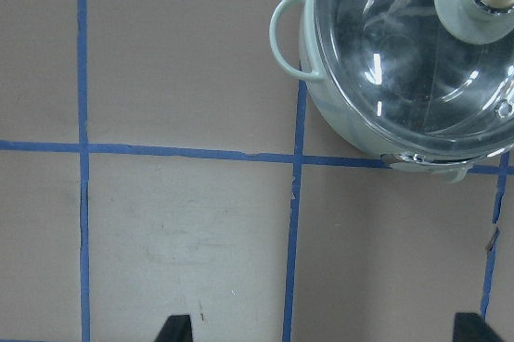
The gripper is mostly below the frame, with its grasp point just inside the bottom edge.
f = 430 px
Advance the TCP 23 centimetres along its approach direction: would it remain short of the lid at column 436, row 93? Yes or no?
Yes.

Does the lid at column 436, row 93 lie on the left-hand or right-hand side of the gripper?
right

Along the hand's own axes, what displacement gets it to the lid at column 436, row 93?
Right: 12.8 centimetres / up: 10.7 centimetres / forward: 30.9 centimetres.

